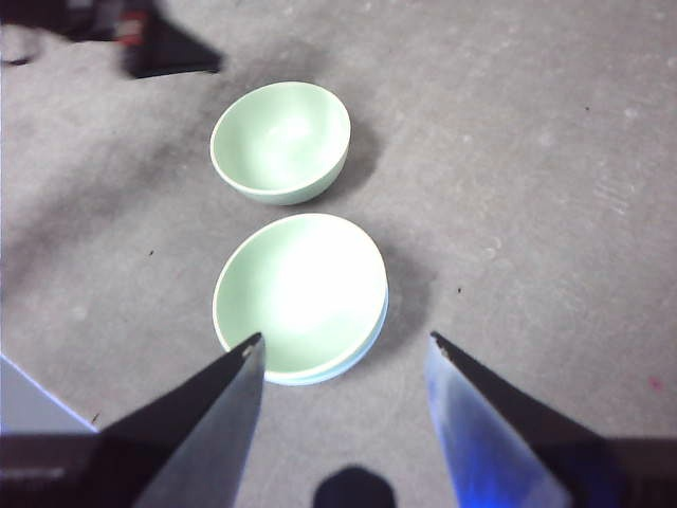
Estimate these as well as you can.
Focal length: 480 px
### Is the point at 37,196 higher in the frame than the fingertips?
Yes

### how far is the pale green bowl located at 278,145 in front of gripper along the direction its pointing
39.3 centimeters

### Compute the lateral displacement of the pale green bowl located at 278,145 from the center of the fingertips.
Left: 7.1 centimeters

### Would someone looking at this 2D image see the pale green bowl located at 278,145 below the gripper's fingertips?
No

